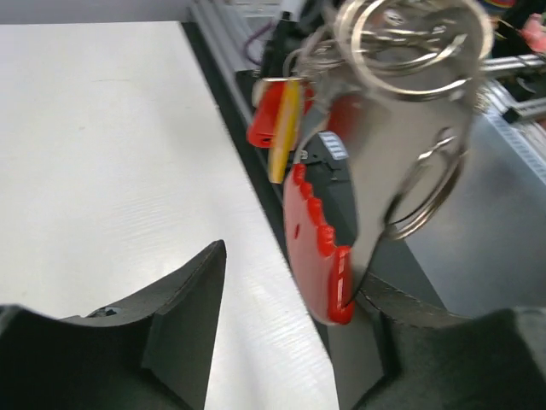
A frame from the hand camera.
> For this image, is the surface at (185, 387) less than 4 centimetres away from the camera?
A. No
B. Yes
A. No
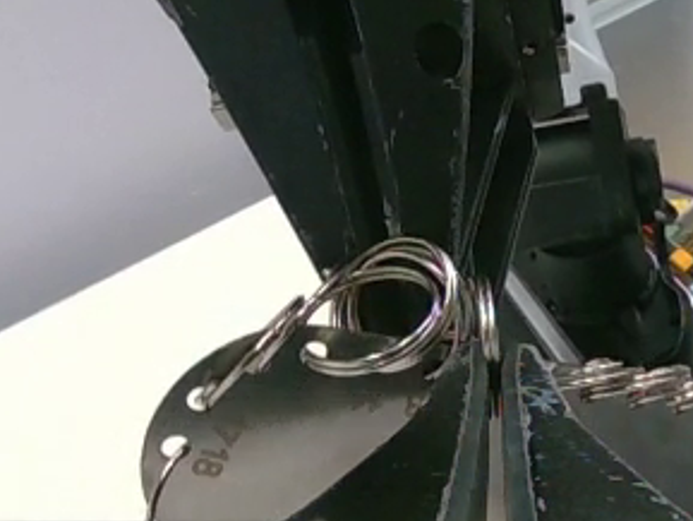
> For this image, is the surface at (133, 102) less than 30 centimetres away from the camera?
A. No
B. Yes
A. No
